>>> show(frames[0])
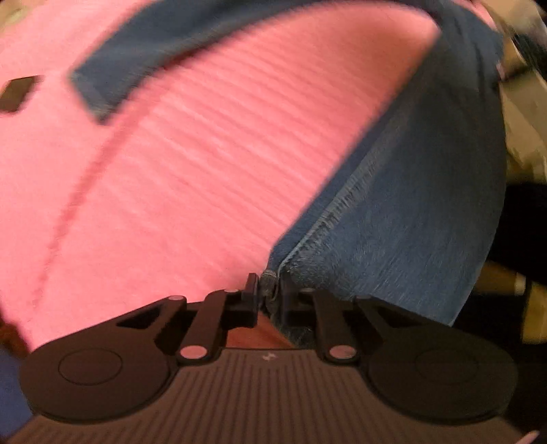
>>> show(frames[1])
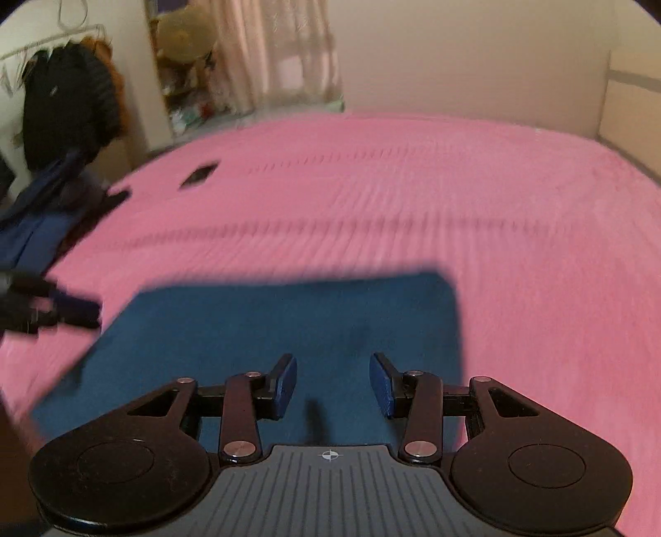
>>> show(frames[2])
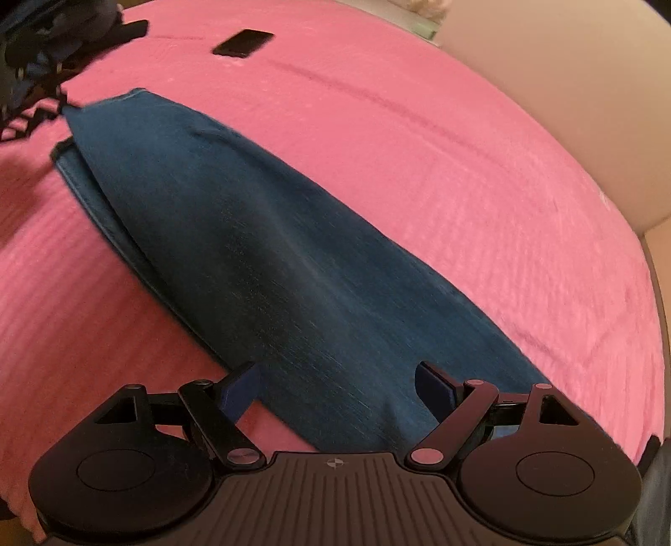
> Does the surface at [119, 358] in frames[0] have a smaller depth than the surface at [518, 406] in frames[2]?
Yep.
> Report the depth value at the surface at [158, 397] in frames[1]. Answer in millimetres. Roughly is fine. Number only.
77
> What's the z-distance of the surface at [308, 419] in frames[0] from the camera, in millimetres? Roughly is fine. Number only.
41
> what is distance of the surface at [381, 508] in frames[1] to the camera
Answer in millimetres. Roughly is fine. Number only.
40
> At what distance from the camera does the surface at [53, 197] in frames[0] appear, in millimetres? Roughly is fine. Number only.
180
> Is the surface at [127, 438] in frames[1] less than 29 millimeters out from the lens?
Nope.
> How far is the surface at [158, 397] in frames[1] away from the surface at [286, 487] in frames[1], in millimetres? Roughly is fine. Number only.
53
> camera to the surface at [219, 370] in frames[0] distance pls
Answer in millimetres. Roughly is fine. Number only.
57
